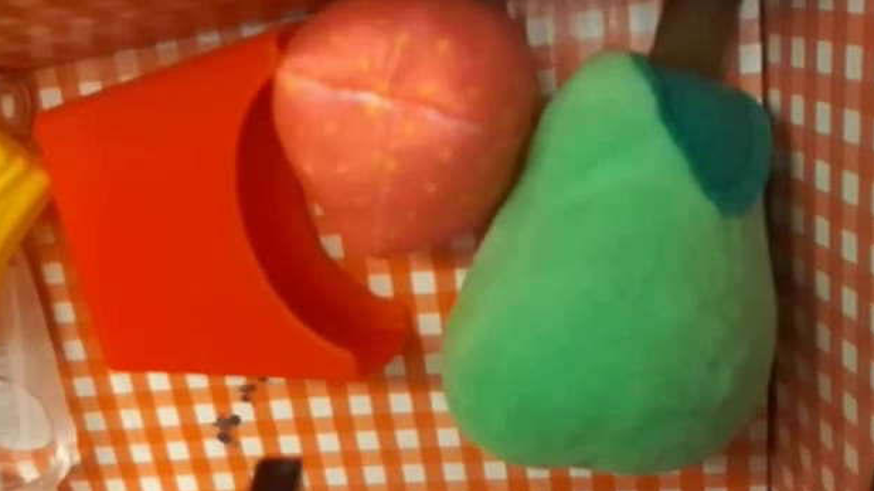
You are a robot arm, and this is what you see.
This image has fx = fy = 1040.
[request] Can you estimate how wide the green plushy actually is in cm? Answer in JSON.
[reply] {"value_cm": 5}
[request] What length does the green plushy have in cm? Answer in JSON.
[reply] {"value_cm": 8}
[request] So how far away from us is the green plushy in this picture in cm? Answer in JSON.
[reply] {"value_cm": 18}
